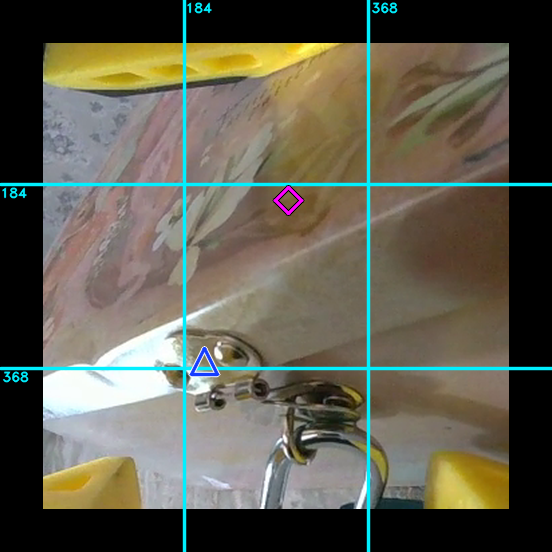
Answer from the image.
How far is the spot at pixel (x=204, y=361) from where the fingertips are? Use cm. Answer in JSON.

{"result_cm": 3.1}

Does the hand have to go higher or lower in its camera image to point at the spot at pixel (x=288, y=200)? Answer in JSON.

{"result": "up"}

